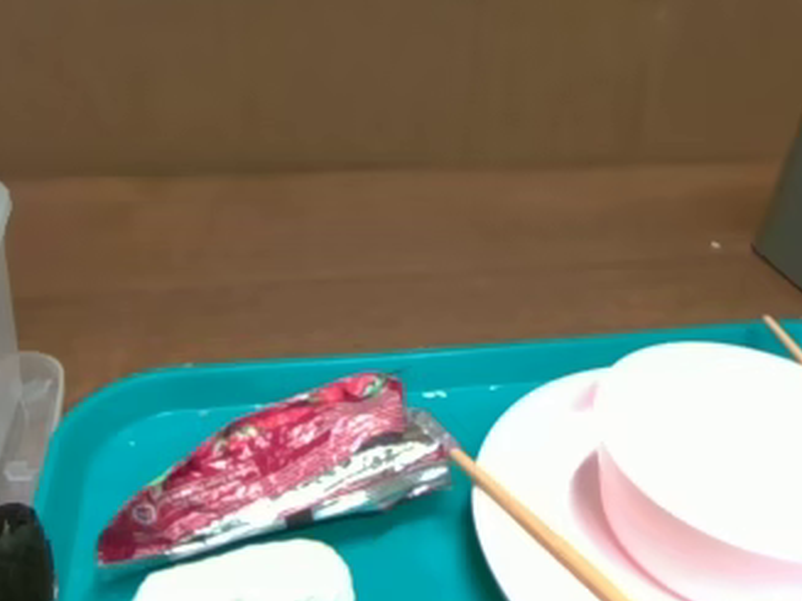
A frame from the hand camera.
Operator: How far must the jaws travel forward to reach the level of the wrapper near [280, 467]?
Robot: about 0.157 metres
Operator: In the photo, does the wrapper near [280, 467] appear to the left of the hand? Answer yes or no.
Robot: yes
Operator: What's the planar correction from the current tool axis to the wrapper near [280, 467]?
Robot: 0.056 metres left / 0.120 metres down
